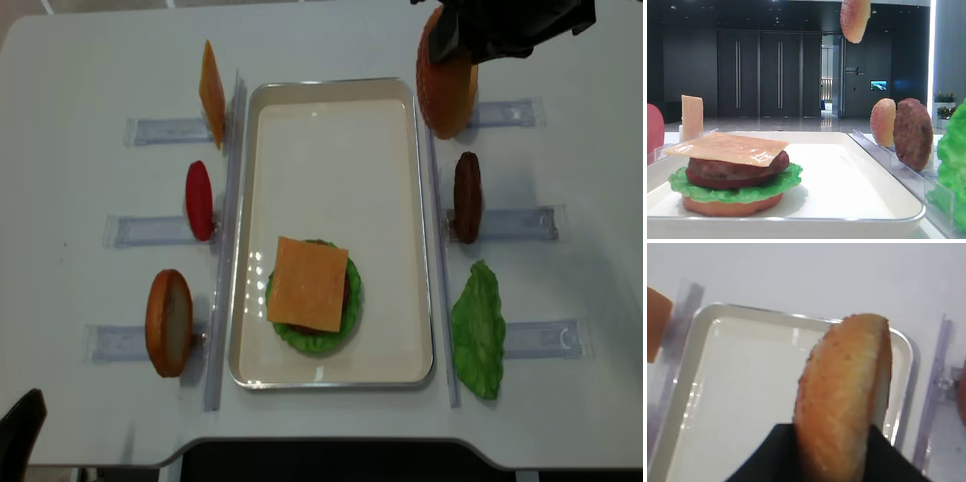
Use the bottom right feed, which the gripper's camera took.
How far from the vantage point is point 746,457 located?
40.9 centimetres

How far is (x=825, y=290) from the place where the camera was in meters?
0.416

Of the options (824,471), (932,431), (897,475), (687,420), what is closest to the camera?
(897,475)

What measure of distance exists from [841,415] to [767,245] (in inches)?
15.10

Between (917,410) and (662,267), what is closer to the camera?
(917,410)

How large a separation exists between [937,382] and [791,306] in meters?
0.183

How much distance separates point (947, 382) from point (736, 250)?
294 millimetres

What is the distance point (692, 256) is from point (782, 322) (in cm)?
15.7

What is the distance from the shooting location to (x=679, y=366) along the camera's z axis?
1.413ft

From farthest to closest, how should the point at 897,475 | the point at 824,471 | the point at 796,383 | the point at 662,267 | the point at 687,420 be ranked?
the point at 662,267
the point at 687,420
the point at 796,383
the point at 824,471
the point at 897,475

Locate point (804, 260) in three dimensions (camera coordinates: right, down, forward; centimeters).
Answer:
(-0.2, -11.9, 43.1)

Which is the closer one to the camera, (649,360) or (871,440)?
(871,440)

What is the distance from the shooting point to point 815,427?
4.17 inches

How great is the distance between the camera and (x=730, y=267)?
1.508 feet

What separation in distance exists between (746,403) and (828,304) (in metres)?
0.146

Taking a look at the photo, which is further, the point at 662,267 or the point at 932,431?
the point at 662,267

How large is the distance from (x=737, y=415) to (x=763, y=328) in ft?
0.345

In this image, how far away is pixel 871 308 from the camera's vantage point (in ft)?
1.299

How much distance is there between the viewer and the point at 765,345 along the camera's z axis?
0.425 m

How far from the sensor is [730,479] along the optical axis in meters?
0.084

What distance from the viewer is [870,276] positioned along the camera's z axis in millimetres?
402

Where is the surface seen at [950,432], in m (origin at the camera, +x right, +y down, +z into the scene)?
(0.141, 0.069, 0.350)

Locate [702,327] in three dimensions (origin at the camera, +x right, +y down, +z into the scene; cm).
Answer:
(-12.3, -4.1, 44.2)
